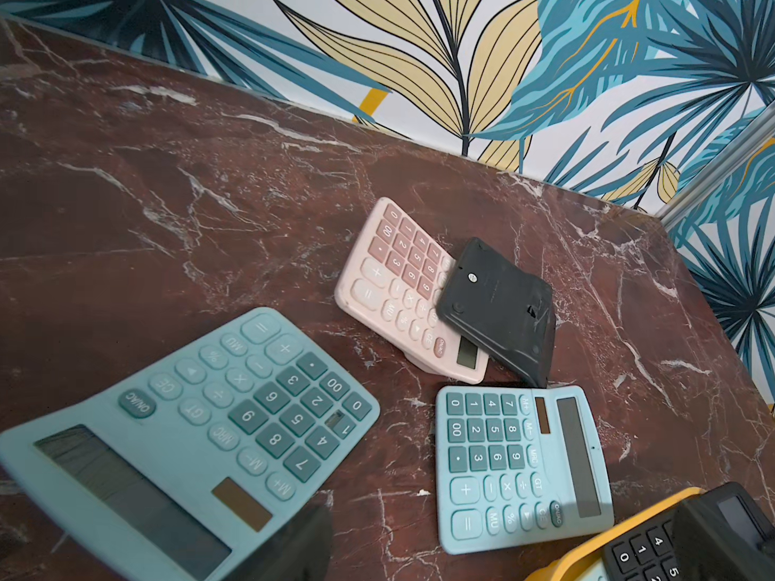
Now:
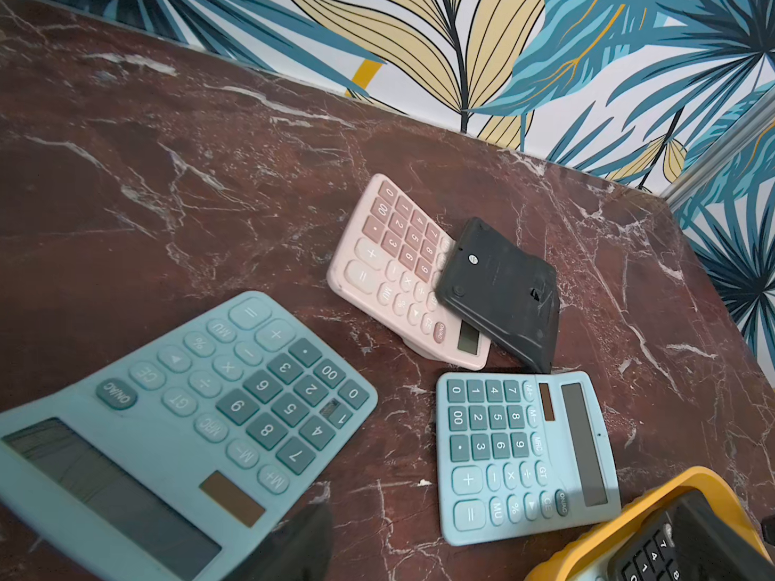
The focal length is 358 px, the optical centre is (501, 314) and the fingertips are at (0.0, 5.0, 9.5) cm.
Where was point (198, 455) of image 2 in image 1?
[210, 461]
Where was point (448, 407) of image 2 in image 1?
[447, 419]
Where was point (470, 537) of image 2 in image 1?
[467, 545]
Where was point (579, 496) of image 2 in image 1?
[573, 508]
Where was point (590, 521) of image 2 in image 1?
[584, 532]
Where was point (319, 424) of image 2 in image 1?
[324, 434]
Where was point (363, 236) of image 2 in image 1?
[369, 255]
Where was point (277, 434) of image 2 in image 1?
[284, 443]
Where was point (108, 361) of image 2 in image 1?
[129, 372]
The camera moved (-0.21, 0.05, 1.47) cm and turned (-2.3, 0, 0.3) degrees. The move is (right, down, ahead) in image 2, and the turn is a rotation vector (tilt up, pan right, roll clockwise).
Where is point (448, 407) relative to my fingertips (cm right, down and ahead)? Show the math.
In image 1: (447, 419)
Lens distortion: small
Corrected for the turn = (447, 419) rotated by (2.3, 0, -0.3) degrees = (448, 404)
Disparity in y = 404 - 407 = -3 px, too small to triangulate
Depth ~ 28.9 cm
Right of the camera ~ -4.3 cm
Down from the camera ~ 7.0 cm
From the fingertips = (right, down, depth) - fingertips = (-4.3, 7.0, 28.9) - (0.0, 5.0, 9.5) = (-4.3, 2.0, 19.4) cm
Between the fingers? no
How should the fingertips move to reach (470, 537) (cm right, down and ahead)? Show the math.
In image 1: (467, 545)
Lens distortion: small
Corrected for the turn = (467, 545) rotated by (2.3, 0, -0.3) degrees = (469, 525)
Disparity in y = 525 - 537 = -12 px
Pixels from centre = 525 - 314 = 211 px
Depth = (focal length * move down - pixels from centre * move ahead) / disparity = (358 * 0.05 - 211 * 1.47) / (-12) = (17.9 - 310.17) / (-12) = -292.27 / (-12) = 24.4 cm
Right of the camera ~ -2.1 cm
Down from the camera ~ 14.3 cm
From the fingertips = (right, down, depth) - fingertips = (-2.1, 14.3, 24.4) - (0.0, 5.0, 9.5) = (-2.1, 9.3, 14.9) cm
Between the fingers? no
